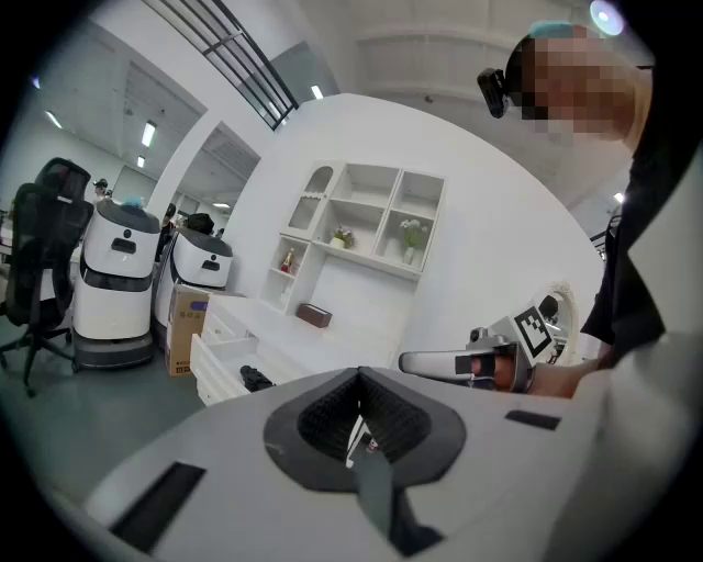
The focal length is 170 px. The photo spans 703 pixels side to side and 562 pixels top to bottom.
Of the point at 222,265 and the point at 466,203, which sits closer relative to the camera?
the point at 466,203

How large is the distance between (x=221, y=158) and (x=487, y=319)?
4.42 metres

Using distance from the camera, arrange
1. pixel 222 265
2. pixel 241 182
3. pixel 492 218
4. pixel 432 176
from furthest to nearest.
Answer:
pixel 241 182 > pixel 222 265 > pixel 492 218 > pixel 432 176

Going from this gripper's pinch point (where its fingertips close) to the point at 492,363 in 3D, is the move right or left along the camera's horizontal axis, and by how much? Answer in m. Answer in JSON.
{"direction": "right", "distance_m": 0.149}

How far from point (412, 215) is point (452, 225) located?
0.40 meters

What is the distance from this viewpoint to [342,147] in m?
1.43

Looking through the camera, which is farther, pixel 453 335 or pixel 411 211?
pixel 411 211

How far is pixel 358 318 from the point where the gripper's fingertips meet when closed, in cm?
102.9

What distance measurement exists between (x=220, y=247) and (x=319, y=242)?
1018 millimetres

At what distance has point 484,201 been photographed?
0.99 metres

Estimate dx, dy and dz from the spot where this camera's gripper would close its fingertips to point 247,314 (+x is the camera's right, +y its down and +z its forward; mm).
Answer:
(-565, 116, 660)

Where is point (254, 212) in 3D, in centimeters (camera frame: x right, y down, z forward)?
(-115.6, -80.7, 166.2)

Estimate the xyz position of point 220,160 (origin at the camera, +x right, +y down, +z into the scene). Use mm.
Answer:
(-2525, -2290, 2181)

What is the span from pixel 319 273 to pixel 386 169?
0.90 m

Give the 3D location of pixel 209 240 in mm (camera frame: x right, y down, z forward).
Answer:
(-1255, -357, 1141)

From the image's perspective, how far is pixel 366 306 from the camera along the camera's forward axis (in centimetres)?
111.8

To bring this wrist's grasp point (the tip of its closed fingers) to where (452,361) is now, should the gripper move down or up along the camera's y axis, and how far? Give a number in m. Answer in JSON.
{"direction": "down", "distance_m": 0.032}

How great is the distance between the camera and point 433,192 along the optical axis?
1.00 meters

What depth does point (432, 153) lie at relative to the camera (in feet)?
3.80

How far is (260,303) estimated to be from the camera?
3.477 feet

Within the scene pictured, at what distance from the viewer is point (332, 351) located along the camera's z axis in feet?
2.45

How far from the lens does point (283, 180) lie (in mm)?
1594

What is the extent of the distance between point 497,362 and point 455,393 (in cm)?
14.0

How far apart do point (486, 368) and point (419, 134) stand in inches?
75.70

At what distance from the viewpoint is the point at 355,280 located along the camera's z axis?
3.838 ft

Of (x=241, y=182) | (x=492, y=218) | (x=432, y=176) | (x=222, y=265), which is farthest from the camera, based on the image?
(x=241, y=182)
